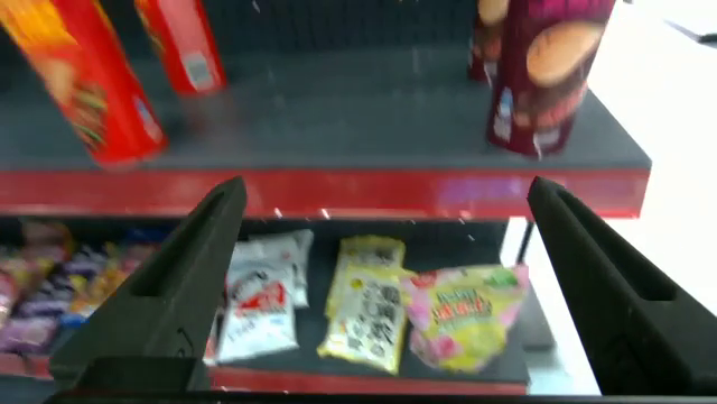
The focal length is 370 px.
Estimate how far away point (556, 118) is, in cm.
27.2
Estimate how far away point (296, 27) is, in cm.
53.1
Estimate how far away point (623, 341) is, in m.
0.082
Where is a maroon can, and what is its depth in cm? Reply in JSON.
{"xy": [553, 27], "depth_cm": 23.5}
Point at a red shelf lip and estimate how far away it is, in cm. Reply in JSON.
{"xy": [312, 194], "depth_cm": 30.9}
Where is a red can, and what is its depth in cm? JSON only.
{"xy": [175, 21], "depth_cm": 40.6}
